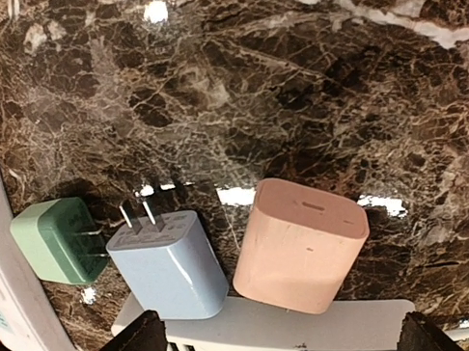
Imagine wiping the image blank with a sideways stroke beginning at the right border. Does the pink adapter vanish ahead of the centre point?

Yes.

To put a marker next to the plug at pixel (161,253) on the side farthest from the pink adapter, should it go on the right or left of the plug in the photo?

Left.

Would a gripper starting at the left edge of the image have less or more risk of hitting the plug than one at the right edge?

More.

